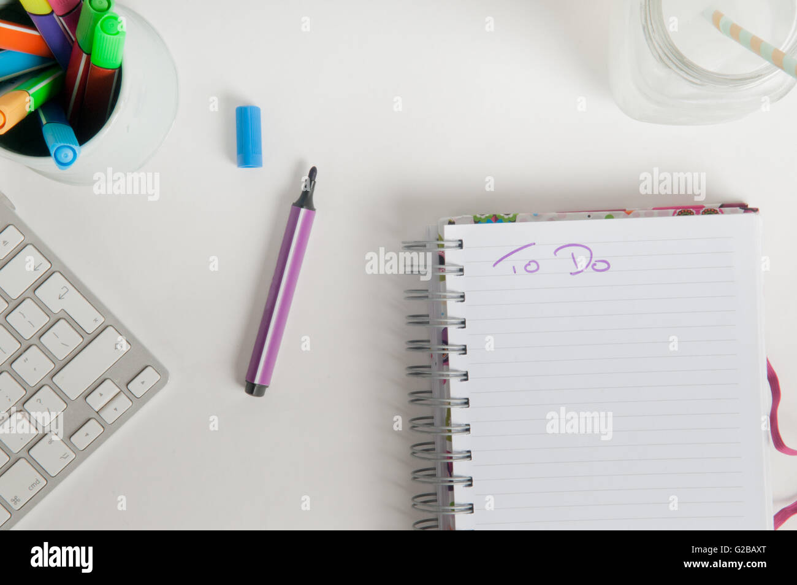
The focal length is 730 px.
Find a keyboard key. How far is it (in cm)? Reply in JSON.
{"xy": [92, 362], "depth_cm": 36.5}
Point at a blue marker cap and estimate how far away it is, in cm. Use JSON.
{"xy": [58, 135], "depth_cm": 29.8}
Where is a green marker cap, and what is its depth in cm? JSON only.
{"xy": [108, 42], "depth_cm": 28.8}
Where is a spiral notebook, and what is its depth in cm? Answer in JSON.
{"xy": [594, 372], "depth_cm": 36.4}
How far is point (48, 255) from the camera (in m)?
0.369
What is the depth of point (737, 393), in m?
0.362
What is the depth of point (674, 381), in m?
0.363
